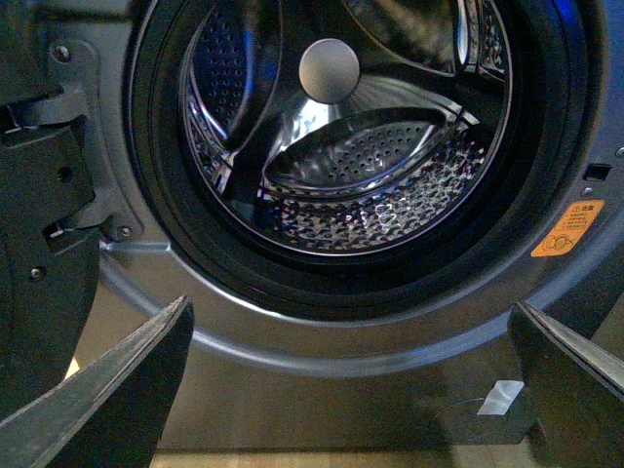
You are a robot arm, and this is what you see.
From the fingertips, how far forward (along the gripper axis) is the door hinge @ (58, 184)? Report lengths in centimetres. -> Something like 18.2 centimetres.
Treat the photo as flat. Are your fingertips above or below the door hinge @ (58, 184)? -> The fingertips appear below the door hinge @ (58, 184) in the photo.
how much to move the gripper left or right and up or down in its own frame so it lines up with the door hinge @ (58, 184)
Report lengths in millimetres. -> Go 192 millimetres left and 38 millimetres down.
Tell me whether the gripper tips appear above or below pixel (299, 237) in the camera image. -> The gripper tips appear below pixel (299, 237) in the camera image.
